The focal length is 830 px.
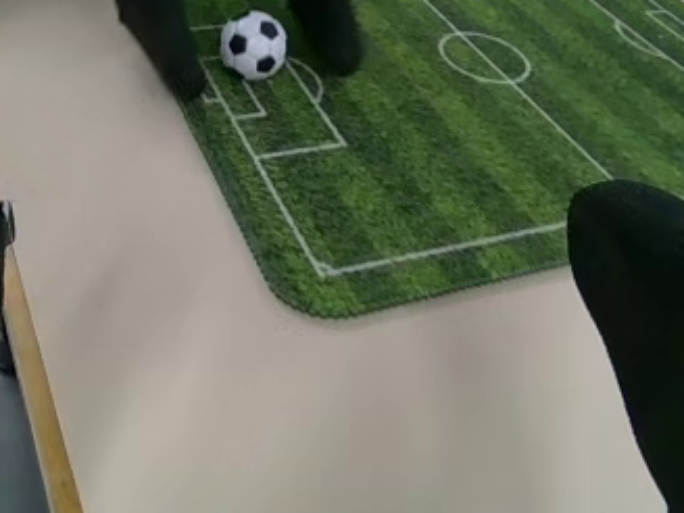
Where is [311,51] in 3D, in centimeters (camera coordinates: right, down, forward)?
(-1.1, -7.3, 28.5)

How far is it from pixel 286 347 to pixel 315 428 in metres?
0.022

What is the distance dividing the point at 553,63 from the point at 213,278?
167 mm

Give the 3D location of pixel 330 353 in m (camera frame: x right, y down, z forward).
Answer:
(-0.003, 0.022, 0.191)

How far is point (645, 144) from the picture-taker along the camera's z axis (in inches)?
10.65

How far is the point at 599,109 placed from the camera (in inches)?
11.15

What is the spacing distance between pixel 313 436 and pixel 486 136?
0.414ft

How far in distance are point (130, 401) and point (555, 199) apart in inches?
5.33

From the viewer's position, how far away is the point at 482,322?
0.205 meters

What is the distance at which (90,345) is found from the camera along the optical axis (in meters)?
0.182

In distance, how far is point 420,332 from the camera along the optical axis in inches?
7.85

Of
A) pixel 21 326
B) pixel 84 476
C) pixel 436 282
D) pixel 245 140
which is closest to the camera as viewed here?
pixel 84 476

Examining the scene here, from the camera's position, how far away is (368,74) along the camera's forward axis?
279 millimetres

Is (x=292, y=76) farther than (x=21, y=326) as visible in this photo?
Yes

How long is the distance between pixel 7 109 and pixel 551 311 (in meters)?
0.166

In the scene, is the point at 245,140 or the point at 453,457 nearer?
the point at 453,457

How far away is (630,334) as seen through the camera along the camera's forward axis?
0.306 ft

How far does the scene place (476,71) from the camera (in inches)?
11.43

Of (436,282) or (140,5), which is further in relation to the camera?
(140,5)

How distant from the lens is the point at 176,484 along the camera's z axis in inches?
6.38

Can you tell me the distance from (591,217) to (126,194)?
0.152 meters

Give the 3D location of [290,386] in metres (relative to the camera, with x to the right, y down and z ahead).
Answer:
(-0.011, 0.028, 0.183)

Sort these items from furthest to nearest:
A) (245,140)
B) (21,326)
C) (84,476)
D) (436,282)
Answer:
1. (245,140)
2. (436,282)
3. (21,326)
4. (84,476)
